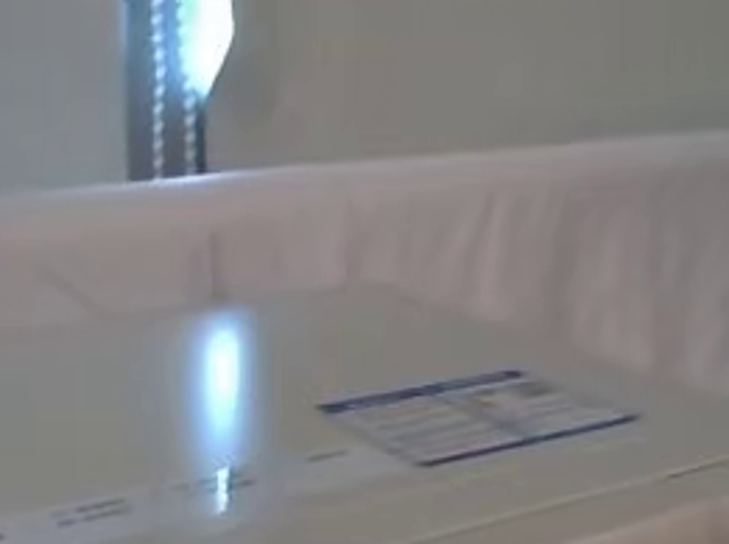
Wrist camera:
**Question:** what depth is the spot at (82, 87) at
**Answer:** approx. 30.8 inches

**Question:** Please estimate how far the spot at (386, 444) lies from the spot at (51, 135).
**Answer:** approx. 19.7 inches

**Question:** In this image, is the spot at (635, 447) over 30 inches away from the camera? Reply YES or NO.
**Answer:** NO

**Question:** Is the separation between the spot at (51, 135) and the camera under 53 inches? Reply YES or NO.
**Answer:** YES

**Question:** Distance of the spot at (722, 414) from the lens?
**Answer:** approx. 15.5 inches

